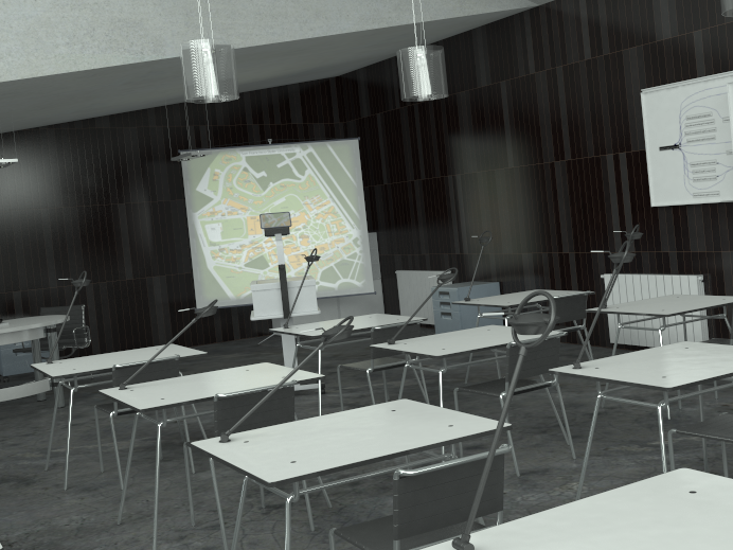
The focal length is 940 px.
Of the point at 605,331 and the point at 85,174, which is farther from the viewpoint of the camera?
the point at 85,174

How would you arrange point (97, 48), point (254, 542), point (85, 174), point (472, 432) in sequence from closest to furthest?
point (472, 432), point (254, 542), point (97, 48), point (85, 174)

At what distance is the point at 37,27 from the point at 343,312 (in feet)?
19.4

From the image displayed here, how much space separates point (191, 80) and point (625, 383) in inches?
141

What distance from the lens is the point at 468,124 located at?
9967mm

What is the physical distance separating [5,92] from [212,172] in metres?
3.69

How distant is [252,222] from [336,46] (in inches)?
107

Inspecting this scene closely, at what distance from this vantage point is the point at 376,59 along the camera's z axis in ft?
36.2

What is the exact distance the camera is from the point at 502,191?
31.5ft

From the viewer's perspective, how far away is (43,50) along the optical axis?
6.55m

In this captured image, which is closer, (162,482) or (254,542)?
(254,542)

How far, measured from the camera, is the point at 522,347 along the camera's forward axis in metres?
2.11

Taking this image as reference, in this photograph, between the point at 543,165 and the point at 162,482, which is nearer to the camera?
the point at 162,482

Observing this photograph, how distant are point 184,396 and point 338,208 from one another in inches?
260

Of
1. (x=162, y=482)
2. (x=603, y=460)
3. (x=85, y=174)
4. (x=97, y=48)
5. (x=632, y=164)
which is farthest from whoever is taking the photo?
(x=85, y=174)

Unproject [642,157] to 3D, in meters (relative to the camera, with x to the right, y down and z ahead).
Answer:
(2.36, -1.00, 7.92)

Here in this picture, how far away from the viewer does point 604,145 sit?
8.29 metres

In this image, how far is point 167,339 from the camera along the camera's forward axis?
11.2 meters

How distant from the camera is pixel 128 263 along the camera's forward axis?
10.9 m

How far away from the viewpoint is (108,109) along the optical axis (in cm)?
1013

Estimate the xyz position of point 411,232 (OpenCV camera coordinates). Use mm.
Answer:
(538, -508, 11187)

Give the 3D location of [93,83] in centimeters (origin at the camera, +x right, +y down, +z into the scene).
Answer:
(-219, -154, 755)

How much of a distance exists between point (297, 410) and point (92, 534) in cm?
258
